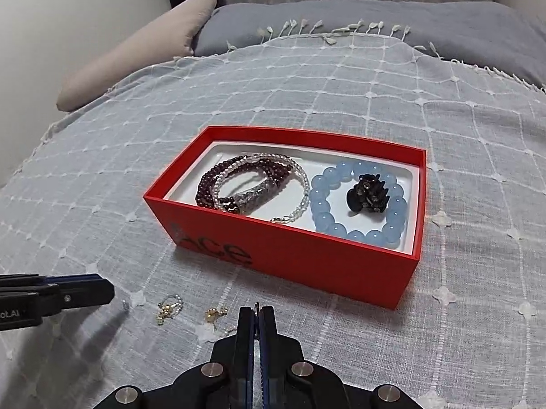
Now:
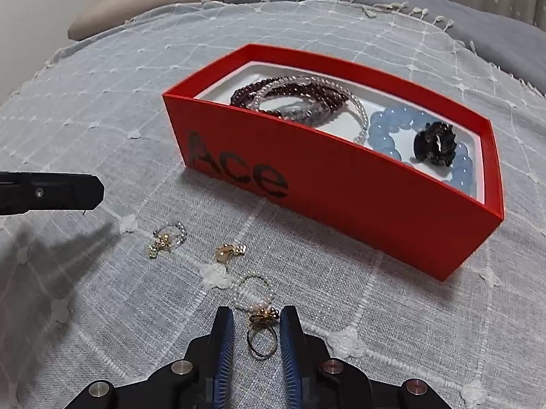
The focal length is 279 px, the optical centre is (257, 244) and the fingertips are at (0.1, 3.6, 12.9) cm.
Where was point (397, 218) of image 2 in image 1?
[335, 271]
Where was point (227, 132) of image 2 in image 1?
[196, 224]
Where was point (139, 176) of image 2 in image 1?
[140, 256]
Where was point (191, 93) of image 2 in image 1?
[166, 189]
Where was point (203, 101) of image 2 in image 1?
[173, 201]
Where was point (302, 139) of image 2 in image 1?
[246, 227]
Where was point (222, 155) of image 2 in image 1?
[199, 238]
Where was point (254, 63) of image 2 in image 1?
[216, 144]
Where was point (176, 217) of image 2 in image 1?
[174, 290]
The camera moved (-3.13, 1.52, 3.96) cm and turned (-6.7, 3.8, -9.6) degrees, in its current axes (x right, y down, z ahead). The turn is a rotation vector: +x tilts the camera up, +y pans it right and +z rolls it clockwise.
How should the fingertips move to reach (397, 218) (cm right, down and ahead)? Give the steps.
Same point in image 1: (335, 271)
Lens distortion: too large to triangulate
Estimated depth ≈ 11.3 cm
Right of the camera ≈ 6.3 cm
Down from the camera ≈ -1.2 cm
From the fingertips = (right, down, depth) - fingertips = (6.3, -1.2, 11.3) - (0.1, 3.6, 12.9) = (6.2, -4.8, -1.6) cm
Between the fingers? no
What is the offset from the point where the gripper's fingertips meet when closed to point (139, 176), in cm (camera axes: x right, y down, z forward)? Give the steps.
Same point in image 1: (140, 256)
Lens distortion: too large to triangulate
Estimated depth ≈ 18.3 cm
Right of the camera ≈ -8.5 cm
Down from the camera ≈ -4.9 cm
From the fingertips = (right, down, depth) - fingertips = (-8.5, -4.9, 18.3) - (0.1, 3.6, 12.9) = (-8.6, -8.5, 5.4) cm
Between the fingers? no
